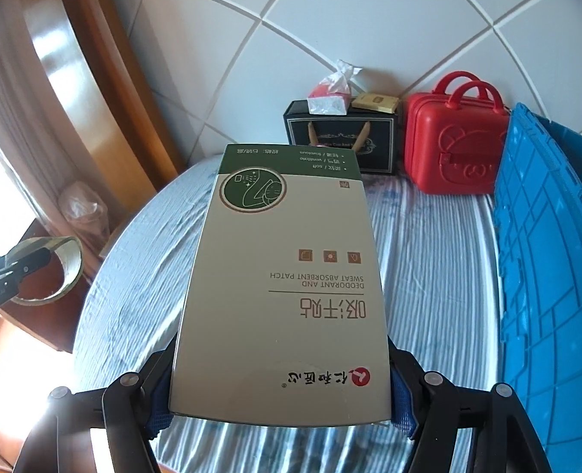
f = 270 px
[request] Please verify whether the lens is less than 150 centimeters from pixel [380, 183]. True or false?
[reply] true
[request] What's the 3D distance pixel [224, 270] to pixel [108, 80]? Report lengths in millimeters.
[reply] 962
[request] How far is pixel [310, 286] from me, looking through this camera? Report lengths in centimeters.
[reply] 9.3
